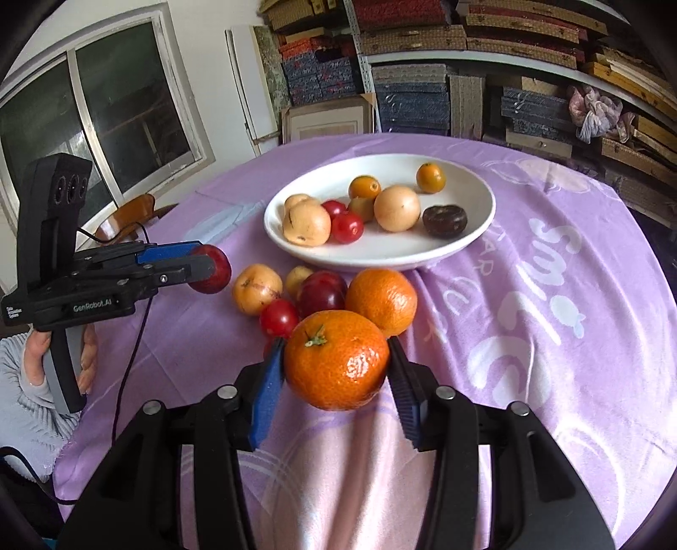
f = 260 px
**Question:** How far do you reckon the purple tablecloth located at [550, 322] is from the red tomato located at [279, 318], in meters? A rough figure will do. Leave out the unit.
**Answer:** 0.21

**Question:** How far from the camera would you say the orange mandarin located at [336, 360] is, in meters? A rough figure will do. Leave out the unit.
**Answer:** 0.10

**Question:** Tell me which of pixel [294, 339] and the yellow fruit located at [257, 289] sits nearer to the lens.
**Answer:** pixel [294, 339]

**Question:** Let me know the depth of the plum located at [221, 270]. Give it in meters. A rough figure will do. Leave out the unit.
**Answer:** 0.18

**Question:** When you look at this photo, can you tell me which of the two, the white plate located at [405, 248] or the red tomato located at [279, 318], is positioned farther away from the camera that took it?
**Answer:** white plate

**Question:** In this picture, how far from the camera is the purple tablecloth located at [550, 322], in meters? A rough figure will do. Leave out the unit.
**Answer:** 0.15

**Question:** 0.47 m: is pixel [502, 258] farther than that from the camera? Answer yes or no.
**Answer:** No

